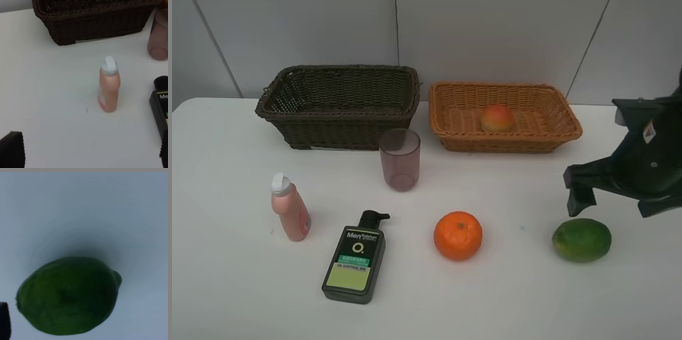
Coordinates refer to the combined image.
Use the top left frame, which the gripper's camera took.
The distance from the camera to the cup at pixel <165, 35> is 433 millimeters.
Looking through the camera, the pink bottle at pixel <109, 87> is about 355 millimeters away.
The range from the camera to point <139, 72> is 478 millimeters.
